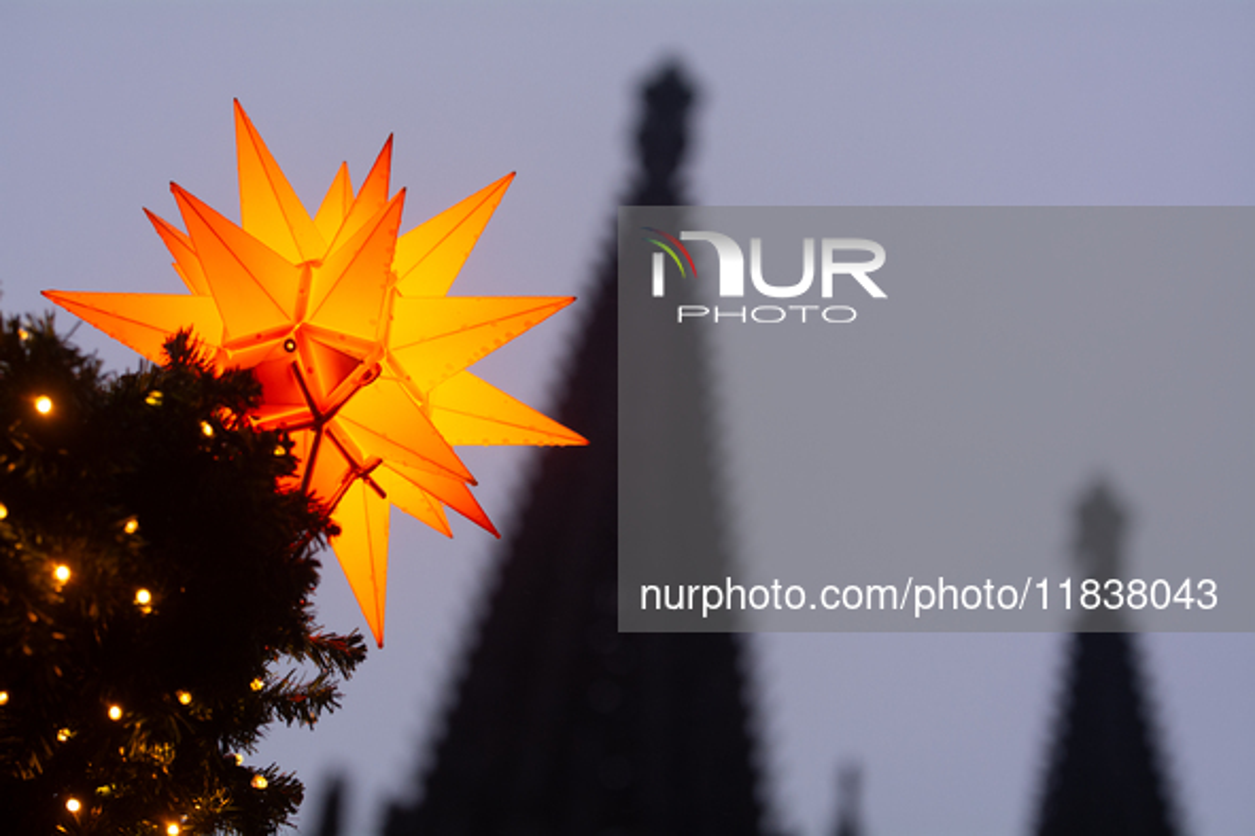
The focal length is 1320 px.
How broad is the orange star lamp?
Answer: 0.56 meters.
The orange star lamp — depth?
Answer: 1.53 meters.
